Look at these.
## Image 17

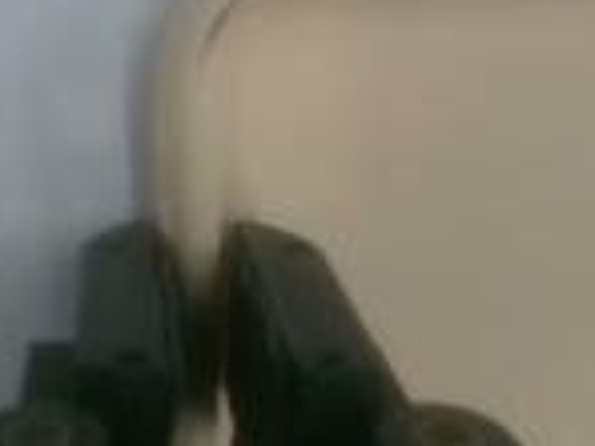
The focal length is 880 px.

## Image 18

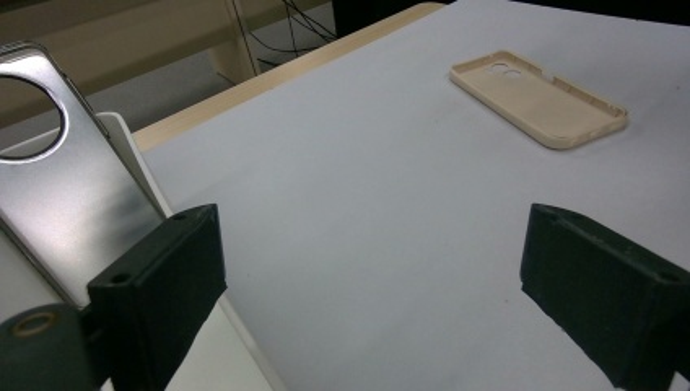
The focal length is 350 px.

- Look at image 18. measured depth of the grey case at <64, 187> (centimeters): 23
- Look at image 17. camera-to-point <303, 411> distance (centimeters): 7
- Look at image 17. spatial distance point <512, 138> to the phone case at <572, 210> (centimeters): 2
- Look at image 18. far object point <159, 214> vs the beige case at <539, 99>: beige case at <539, 99>
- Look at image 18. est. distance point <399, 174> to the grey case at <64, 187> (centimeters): 24
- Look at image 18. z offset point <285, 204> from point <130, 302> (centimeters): 23
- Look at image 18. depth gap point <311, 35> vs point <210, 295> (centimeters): 215
